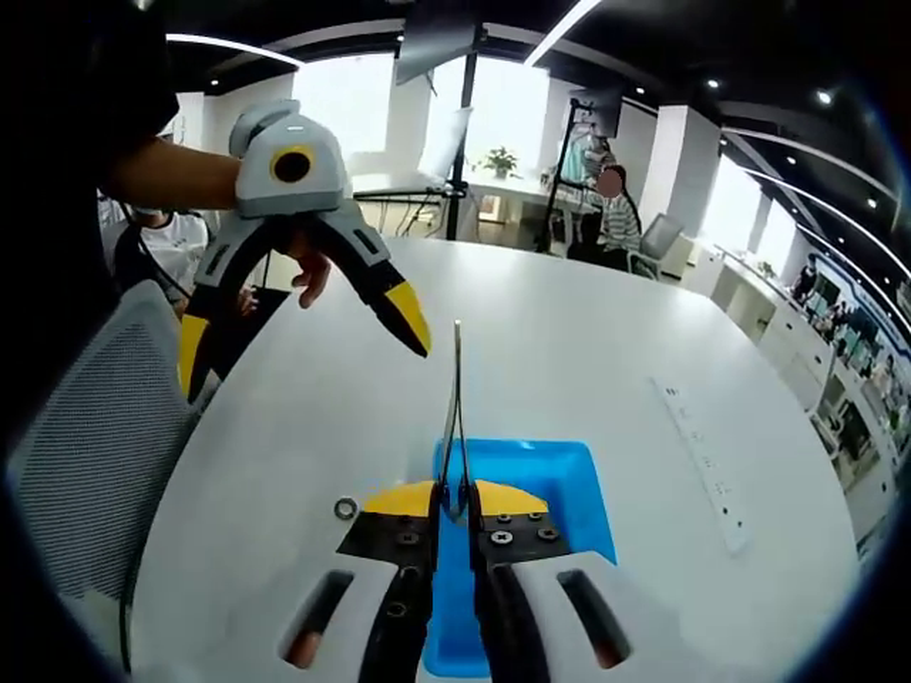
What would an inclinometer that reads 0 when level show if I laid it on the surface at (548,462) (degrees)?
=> About 80 degrees
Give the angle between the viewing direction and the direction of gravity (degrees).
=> About 53 degrees
